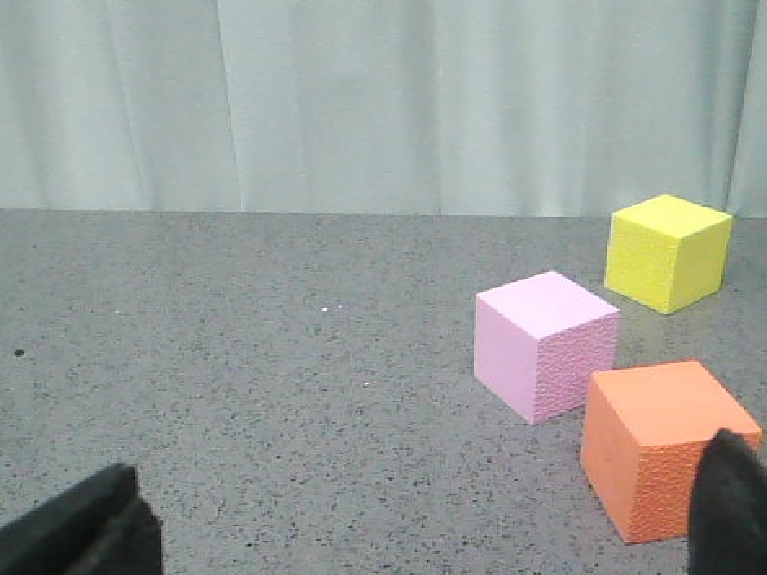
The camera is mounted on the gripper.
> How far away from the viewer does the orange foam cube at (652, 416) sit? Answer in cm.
37.0 centimeters
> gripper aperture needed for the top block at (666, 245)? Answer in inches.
3.3 inches
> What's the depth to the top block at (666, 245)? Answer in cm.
55.1 centimeters
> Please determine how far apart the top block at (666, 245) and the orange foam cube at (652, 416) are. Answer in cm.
21.6 centimeters
